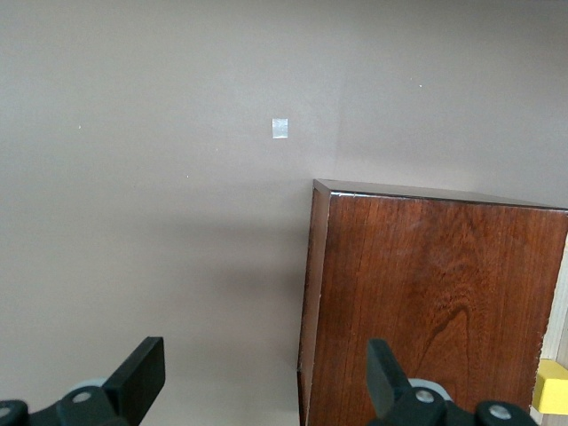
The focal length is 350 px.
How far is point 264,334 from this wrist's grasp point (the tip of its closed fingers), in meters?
0.46

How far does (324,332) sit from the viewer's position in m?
0.37

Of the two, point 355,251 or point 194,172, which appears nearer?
point 355,251

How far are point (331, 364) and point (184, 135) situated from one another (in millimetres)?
396

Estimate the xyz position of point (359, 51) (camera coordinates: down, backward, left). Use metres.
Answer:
(-0.254, -0.527, -0.113)

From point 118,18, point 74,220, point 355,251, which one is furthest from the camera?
point 74,220

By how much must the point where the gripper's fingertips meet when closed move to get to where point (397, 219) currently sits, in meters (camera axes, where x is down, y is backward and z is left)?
(-0.059, -0.190, -0.124)

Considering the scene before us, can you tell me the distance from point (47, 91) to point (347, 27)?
0.47 m

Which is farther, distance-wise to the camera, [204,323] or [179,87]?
[204,323]

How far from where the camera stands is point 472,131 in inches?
21.59

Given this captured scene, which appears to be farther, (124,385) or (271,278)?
(271,278)

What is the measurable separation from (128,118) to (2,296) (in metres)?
0.38

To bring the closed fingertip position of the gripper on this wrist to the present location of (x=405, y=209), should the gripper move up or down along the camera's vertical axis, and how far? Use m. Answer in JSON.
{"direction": "up", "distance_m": 0.069}

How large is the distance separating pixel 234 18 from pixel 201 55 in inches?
2.96

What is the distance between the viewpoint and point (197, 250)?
0.57 meters

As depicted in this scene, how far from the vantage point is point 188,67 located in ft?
1.73

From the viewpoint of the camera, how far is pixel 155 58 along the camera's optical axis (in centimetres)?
52.3

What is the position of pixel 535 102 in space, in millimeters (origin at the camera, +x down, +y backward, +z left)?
(-182, -543, -396)

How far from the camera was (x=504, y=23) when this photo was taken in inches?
20.59

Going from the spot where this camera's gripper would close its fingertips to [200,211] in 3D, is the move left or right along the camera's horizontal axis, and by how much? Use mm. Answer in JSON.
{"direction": "left", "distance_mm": 131}

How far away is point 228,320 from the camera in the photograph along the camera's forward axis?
59.1 cm

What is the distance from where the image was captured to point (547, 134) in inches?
21.68

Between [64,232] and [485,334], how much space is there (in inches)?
24.61

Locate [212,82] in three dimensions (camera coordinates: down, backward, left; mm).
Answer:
(-207, -530, 115)

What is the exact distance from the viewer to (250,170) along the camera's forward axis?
553 millimetres

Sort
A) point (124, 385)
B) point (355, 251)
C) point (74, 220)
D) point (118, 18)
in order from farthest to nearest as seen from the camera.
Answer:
point (74, 220) > point (118, 18) > point (355, 251) > point (124, 385)

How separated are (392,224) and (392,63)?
30.6cm
